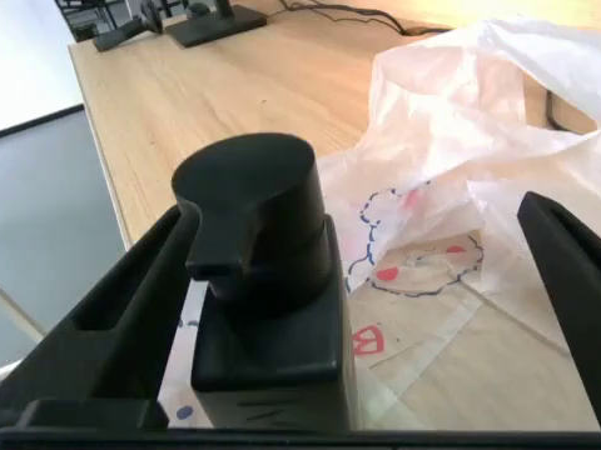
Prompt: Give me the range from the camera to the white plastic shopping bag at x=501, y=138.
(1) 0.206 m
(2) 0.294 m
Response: (1) 0.206 m

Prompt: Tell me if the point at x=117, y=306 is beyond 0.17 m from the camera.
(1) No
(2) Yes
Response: (1) No

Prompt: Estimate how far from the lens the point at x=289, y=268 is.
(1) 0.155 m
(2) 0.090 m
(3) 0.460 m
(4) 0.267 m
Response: (2) 0.090 m

